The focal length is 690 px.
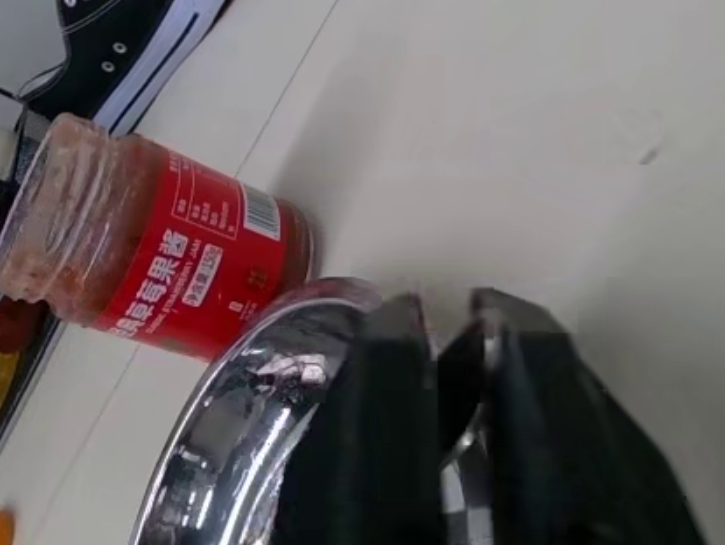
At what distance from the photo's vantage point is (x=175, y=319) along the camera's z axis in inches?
7.98

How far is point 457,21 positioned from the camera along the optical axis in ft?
0.660

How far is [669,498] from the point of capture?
0.063 meters

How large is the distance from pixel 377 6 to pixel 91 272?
141 millimetres

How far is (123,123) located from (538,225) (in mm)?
435

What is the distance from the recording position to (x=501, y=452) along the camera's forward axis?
0.248 feet

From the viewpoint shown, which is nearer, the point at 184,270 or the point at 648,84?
the point at 648,84

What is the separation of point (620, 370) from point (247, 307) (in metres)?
0.120

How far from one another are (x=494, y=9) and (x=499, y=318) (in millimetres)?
131

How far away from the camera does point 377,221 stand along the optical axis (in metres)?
0.198

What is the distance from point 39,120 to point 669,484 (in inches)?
22.40

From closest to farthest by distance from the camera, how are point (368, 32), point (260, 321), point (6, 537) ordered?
point (260, 321)
point (368, 32)
point (6, 537)

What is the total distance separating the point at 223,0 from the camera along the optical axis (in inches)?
16.38

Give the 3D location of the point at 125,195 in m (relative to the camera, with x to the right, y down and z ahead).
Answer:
(-0.065, -0.021, 0.189)

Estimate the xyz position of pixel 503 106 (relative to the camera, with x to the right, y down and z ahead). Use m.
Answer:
(0.035, -0.041, 0.169)

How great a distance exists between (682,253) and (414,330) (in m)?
0.057

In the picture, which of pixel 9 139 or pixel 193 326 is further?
pixel 9 139

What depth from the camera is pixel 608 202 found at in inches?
5.17

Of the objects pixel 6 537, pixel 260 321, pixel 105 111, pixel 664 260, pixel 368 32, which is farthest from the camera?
pixel 105 111

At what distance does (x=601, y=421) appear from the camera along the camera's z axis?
0.226ft

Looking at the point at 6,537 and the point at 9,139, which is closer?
the point at 6,537

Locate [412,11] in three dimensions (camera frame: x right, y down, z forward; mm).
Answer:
(17, -87, 227)

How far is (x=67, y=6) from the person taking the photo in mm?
461
